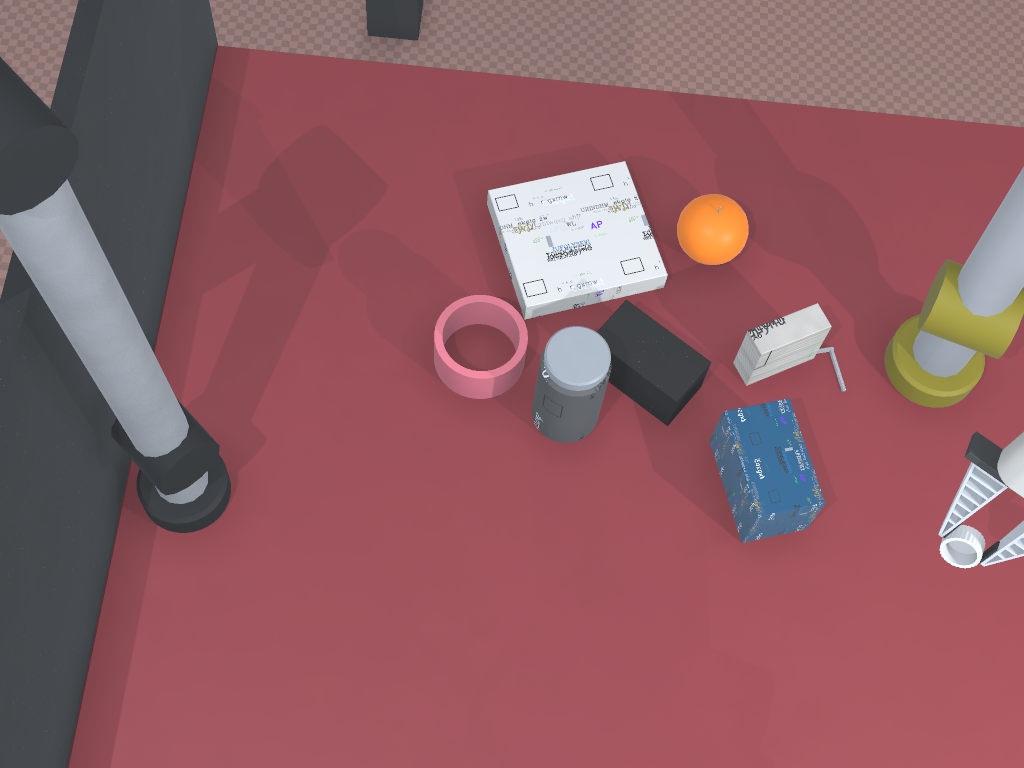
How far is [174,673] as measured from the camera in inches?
51.60

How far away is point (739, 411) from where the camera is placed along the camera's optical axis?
1.371m

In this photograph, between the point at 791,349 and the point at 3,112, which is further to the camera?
the point at 791,349

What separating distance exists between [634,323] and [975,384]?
1.146 feet

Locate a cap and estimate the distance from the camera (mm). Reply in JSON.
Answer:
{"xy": [963, 547], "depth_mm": 1045}

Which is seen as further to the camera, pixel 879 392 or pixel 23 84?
pixel 879 392

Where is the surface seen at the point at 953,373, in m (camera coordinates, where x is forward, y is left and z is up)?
(1.439, -0.439, 0.010)

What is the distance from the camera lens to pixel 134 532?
4.475 ft

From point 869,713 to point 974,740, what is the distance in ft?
0.322

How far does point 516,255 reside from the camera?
4.859 feet

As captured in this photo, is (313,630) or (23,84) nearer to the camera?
(23,84)

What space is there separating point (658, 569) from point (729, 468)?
0.388ft

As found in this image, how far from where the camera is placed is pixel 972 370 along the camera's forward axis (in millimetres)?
1448

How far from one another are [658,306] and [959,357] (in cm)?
30.3

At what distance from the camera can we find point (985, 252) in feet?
4.219

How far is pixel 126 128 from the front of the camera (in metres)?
1.270

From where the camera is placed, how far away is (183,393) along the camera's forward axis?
4.680 ft

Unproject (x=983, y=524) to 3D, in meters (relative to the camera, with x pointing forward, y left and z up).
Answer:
(1.417, -0.462, -0.138)
